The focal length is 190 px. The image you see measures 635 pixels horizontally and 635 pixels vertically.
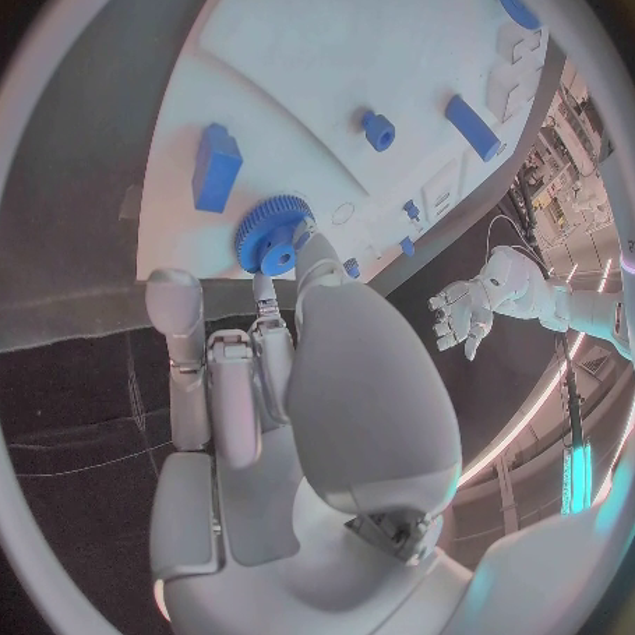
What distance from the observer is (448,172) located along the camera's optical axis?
15.7cm

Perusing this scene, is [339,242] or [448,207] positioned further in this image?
[448,207]

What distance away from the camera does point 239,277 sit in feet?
0.508

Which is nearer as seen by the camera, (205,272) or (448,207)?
(205,272)

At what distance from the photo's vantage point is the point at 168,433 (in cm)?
43.1

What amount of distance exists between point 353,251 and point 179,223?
0.640 feet

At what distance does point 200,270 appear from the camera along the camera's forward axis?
0.122 metres

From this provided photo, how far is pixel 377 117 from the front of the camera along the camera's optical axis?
0.219 feet

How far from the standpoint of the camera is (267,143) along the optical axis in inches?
2.93

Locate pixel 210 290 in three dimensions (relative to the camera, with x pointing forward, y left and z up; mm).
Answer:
(157, 100, 20)

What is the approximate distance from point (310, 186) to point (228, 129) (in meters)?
0.063

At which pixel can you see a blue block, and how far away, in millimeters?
(218, 166), 50 millimeters

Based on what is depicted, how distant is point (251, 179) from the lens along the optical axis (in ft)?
0.287

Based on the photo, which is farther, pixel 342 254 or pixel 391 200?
pixel 342 254

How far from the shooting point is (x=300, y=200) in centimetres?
11.6

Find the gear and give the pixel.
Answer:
[274,232]

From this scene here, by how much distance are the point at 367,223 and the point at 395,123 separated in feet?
0.363

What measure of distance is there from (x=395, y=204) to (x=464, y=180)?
132 mm

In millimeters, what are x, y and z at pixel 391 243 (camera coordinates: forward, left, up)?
(274, -117, 93)
